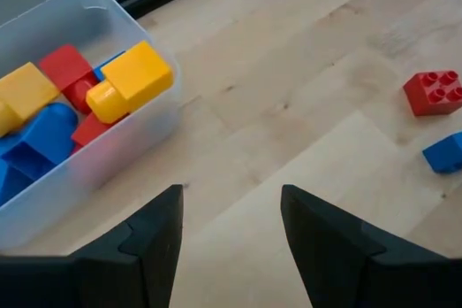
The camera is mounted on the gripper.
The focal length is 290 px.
Compared with the right side of the image, does the left side show less or more of the red block at (435, 92)? less
Would the NumPy slice img[:, :img.shape[1] // 2] include the red block at (435, 92)? no
